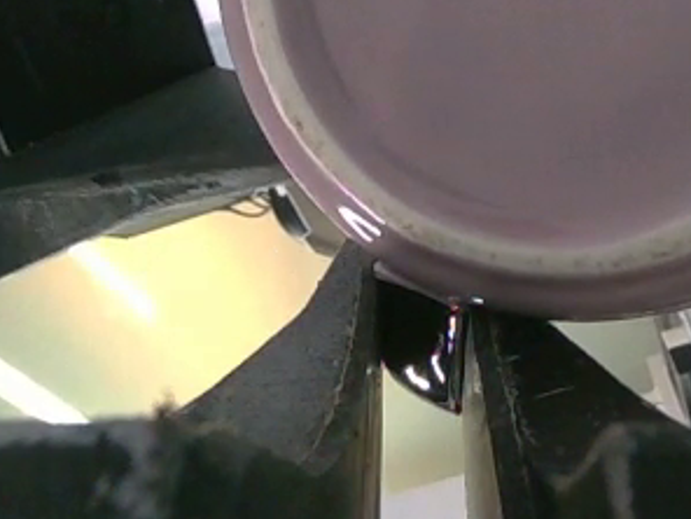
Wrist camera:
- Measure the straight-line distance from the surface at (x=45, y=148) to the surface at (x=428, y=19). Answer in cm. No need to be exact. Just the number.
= 12
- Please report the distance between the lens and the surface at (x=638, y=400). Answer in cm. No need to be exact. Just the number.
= 8
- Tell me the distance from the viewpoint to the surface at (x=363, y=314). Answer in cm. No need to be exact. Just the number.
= 11
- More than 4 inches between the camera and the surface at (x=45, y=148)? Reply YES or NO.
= YES.
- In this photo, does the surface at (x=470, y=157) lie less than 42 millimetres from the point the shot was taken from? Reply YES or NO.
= NO.
